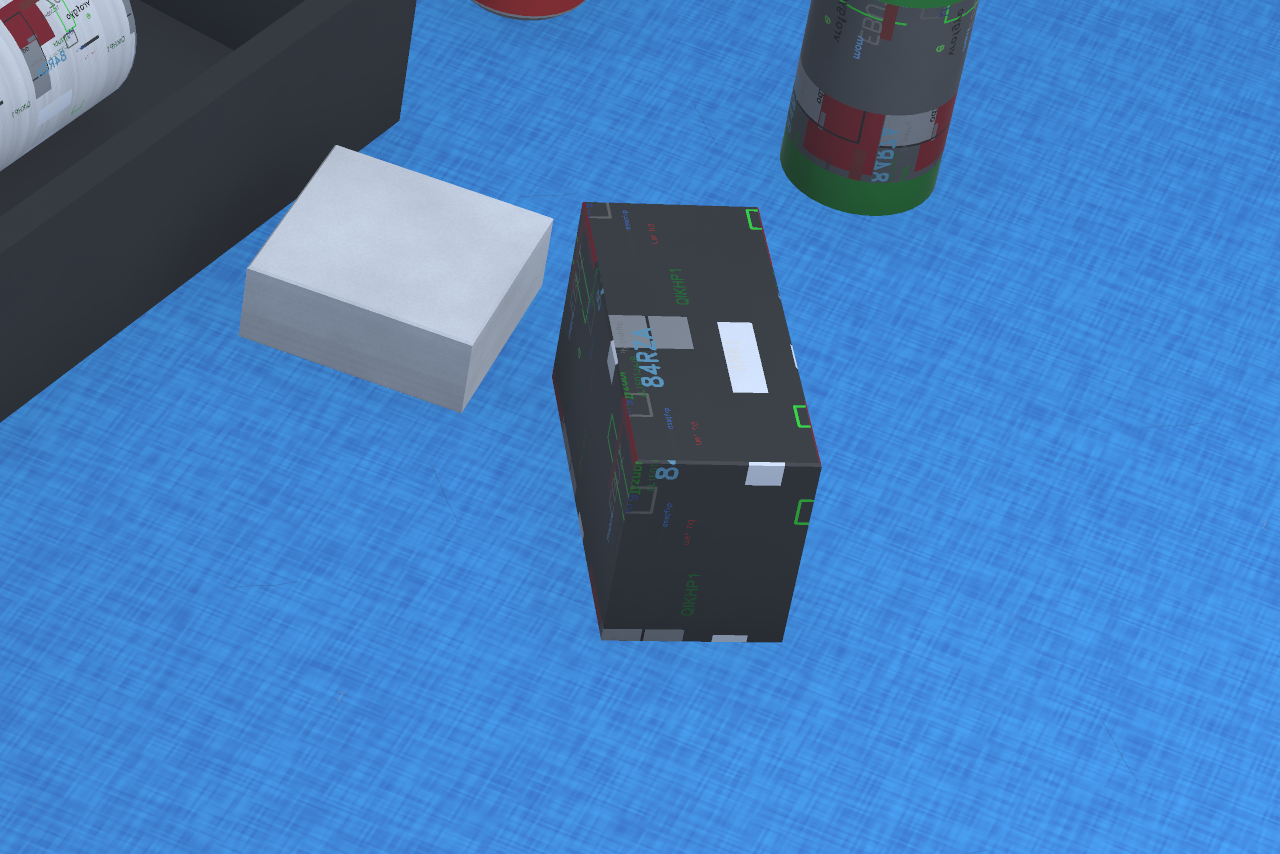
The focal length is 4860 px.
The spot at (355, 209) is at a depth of 1.64 metres.
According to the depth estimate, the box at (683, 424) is 1.51 metres from the camera.
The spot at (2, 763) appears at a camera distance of 1.47 metres.
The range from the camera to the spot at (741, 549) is 1.53 metres.
